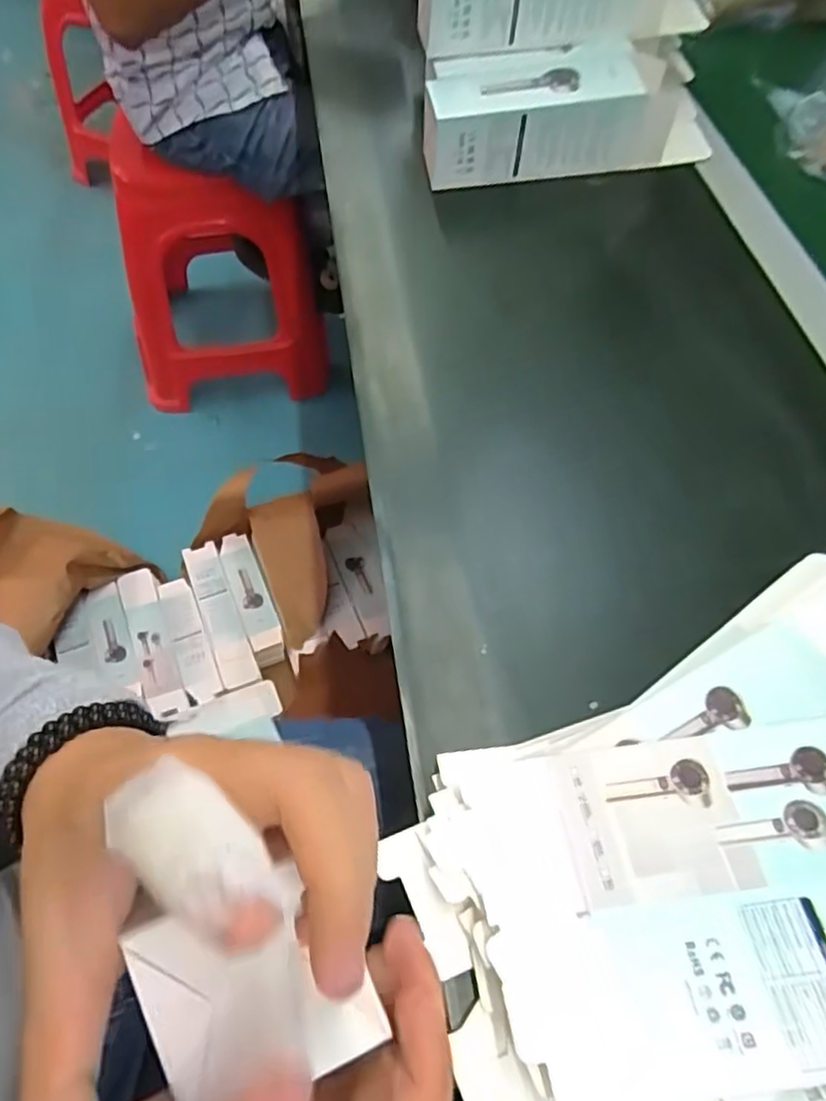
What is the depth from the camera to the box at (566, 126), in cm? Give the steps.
Opposite edges: (422, 130), (691, 102)
Actual size across the view ~ 22.3 cm
Size in the image = sqrt((691 - 422)**2 + (130 - 102)**2) = 270 px
Focal length ~ 670 px
Depth = focal length * actual size / size in the image = 670 * 22.3 / 270 = 55.3 cm
